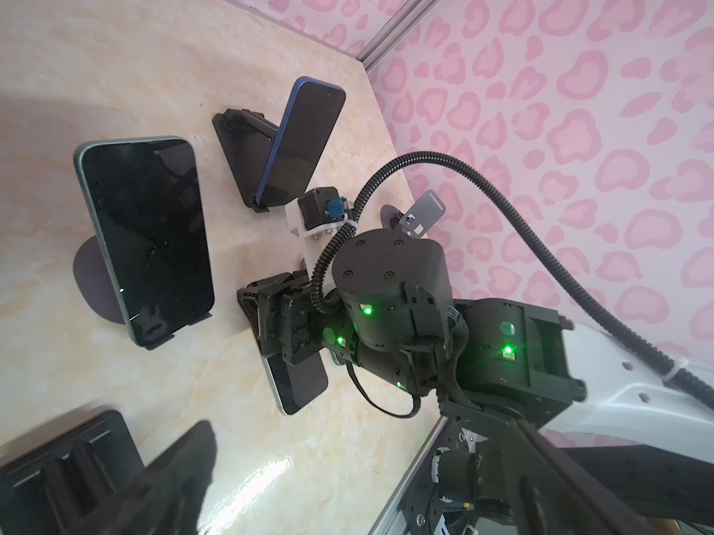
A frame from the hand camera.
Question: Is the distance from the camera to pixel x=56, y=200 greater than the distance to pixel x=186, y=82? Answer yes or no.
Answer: No.

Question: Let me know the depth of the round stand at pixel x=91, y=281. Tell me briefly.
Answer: 0.247 m from the camera.

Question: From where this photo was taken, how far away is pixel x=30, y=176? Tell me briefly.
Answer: Depth: 0.239 m.

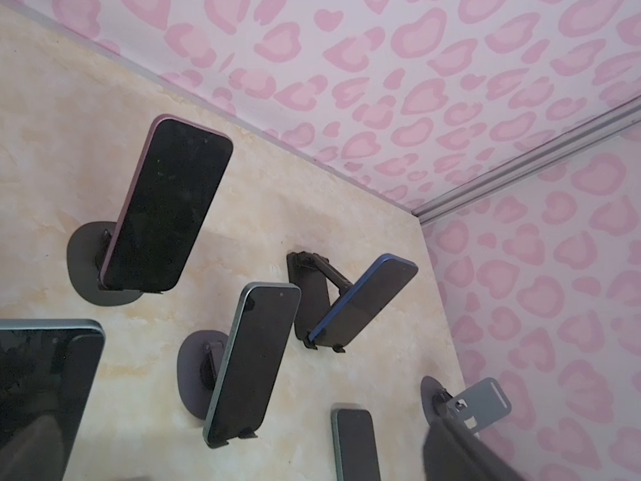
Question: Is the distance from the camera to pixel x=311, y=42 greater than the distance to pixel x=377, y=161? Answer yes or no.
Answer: No.

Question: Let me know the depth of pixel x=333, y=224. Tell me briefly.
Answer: 0.671 m from the camera.

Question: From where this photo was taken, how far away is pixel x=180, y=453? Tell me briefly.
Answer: Depth: 0.345 m.

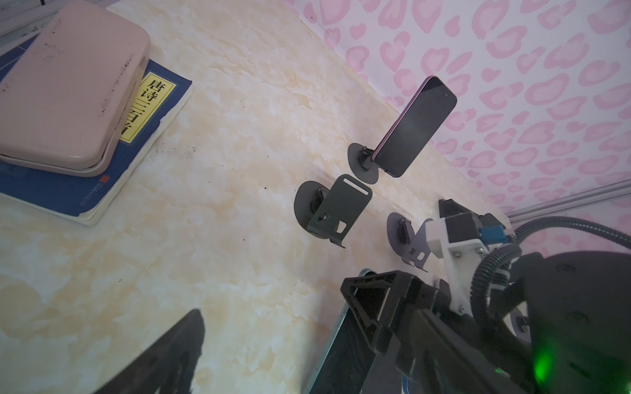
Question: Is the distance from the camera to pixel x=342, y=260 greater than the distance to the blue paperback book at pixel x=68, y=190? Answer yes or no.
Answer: Yes.

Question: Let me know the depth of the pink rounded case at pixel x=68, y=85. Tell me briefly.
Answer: 0.183 m from the camera.

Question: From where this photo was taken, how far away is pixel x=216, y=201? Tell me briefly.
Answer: Depth: 0.258 m.

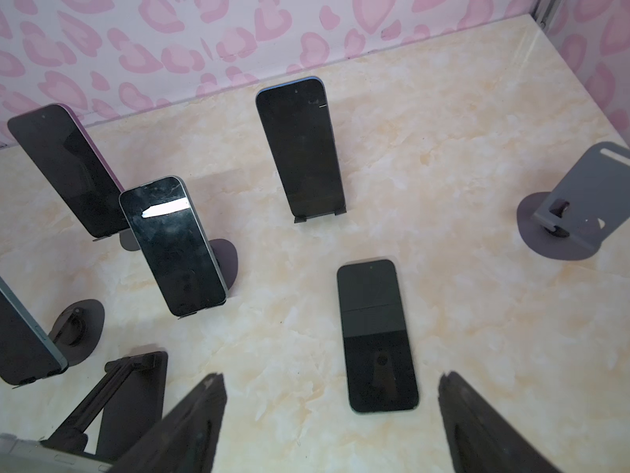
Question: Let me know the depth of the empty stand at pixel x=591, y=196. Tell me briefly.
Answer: 0.230 m from the camera.

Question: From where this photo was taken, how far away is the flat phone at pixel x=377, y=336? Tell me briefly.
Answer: Depth: 0.281 m.

